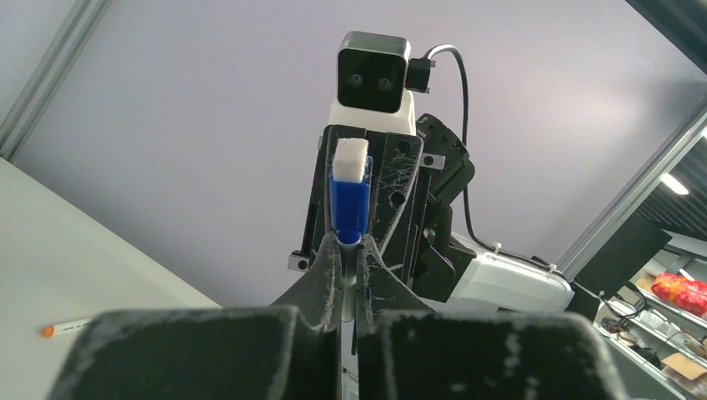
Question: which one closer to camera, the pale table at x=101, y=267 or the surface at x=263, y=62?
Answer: The nearer one is the pale table at x=101, y=267.

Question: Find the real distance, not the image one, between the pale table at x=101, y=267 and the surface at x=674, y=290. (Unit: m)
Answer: Straight line: 4.806 m.

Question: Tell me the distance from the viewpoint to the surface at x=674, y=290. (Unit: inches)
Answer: Around 141.8 in.

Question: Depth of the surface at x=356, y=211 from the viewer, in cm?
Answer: The depth is 11.4 cm.

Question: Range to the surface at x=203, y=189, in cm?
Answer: The depth is 71.4 cm.

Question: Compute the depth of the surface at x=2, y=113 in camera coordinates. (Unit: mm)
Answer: Close to 640 mm.

